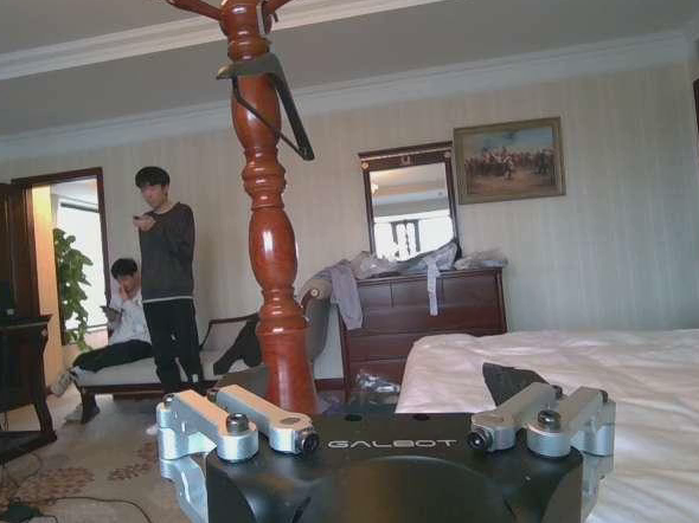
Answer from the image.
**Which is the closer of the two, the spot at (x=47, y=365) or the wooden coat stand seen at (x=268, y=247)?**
The wooden coat stand seen at (x=268, y=247)

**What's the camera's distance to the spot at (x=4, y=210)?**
423 cm

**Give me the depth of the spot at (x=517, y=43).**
342 cm

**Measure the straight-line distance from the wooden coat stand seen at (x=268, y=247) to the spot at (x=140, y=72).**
325 cm

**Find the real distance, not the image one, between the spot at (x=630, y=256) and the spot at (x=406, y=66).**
225 cm

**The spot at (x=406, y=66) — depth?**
365 cm

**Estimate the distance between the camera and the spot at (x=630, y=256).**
350 cm

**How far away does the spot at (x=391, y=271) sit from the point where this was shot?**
337 cm

